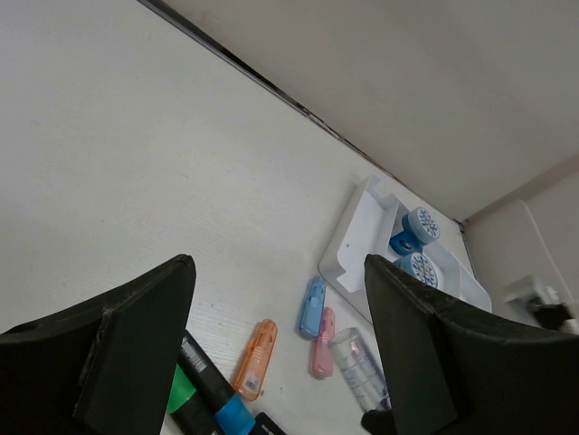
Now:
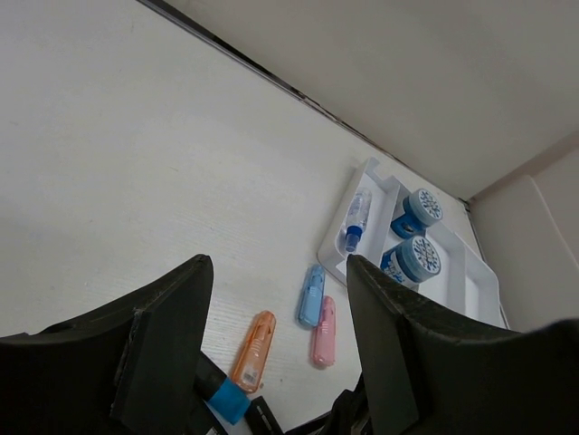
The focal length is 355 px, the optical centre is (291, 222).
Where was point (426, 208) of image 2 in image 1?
[424, 227]
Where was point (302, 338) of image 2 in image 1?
[302, 348]
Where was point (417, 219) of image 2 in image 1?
[415, 237]
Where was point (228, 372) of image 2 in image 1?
[230, 377]
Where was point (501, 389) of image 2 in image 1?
on the gripper
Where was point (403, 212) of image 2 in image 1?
[401, 229]
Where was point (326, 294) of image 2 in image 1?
[326, 305]
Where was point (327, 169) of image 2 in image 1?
[329, 184]
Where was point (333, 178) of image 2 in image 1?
[335, 193]
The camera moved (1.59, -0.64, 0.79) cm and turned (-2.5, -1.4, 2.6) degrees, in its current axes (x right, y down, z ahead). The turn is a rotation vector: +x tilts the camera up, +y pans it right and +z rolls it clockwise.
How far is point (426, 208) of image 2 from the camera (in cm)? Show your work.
In image 1: (424, 227)
Lens distortion: small
Corrected for the turn = (424, 227) rotated by (2.5, 1.4, -2.6) degrees = (434, 205)
Disparity in x = 434 - 426 = 8 px, too small to triangulate
Estimated depth ~ 58.0 cm
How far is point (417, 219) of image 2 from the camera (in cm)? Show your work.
In image 1: (415, 237)
Lens distortion: small
Corrected for the turn = (415, 237) rotated by (2.5, 1.4, -2.6) degrees = (425, 216)
Disparity in x = 425 - 417 = 8 px, too small to triangulate
Estimated depth ~ 58.8 cm
